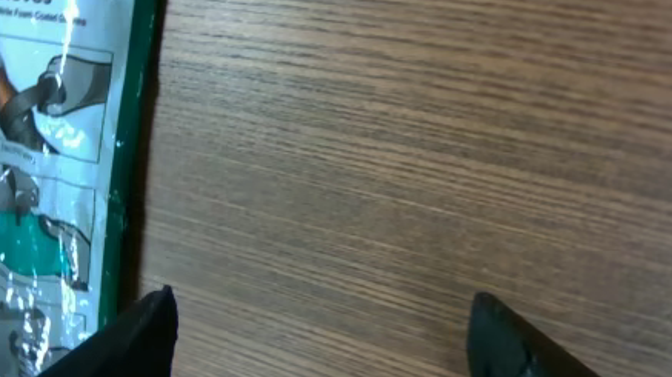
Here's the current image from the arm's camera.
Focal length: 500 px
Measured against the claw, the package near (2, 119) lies left.
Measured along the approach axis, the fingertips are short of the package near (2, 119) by 0.094 meters.
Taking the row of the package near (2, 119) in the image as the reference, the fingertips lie below it.
